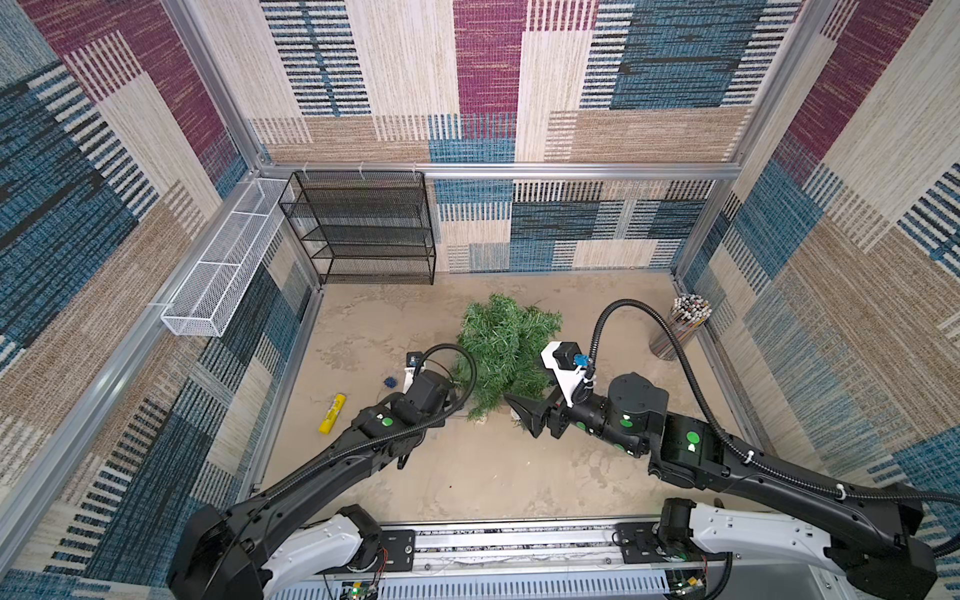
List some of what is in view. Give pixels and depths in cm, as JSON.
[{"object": "white wire mesh basket", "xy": [203, 307], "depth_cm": 70.9}, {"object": "aluminium base rail", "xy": [443, 562], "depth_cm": 73.9}, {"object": "black wire shelf rack", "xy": [354, 227], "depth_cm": 113.1}]
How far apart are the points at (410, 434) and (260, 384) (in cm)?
61.8
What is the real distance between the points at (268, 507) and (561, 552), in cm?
56.9
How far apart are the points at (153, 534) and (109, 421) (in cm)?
22.8
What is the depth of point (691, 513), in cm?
65.2
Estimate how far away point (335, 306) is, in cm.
116.1
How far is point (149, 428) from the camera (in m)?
0.65
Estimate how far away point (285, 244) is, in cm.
109.5
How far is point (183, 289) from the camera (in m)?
0.68
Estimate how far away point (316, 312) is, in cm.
116.3
